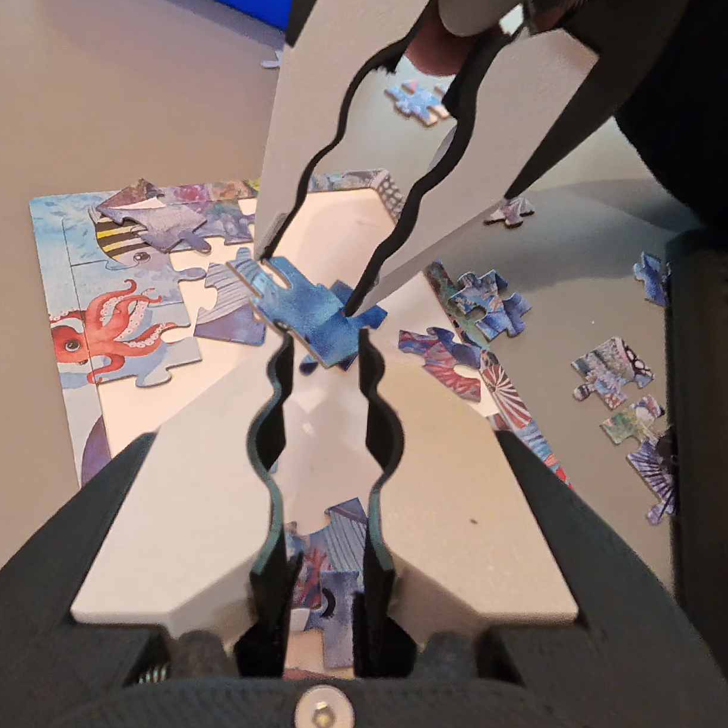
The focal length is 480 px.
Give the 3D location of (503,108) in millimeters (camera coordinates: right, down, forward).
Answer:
(38, -72, 143)

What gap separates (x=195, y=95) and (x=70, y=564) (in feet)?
1.10

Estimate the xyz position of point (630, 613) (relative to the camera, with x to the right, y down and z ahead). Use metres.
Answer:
(0.035, 0.033, 0.064)

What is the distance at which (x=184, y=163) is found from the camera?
28.5 centimetres

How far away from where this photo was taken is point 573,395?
0.28m

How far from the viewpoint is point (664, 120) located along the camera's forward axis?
0.936 feet

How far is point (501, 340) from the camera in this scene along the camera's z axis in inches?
11.24

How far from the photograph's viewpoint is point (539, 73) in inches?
5.46

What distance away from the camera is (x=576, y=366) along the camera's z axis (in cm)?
29.0

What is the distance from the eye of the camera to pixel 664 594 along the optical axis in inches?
2.64

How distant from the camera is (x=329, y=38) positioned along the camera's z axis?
0.13 meters

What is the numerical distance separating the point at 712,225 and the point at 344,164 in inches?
9.95

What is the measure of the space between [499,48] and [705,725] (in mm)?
149

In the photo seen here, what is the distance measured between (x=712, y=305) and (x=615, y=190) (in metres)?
0.12

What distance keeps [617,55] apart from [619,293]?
0.23 meters

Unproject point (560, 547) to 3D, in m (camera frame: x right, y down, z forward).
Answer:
(0.029, 0.028, 0.073)

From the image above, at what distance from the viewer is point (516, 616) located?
6.3cm

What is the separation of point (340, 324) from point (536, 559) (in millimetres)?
118
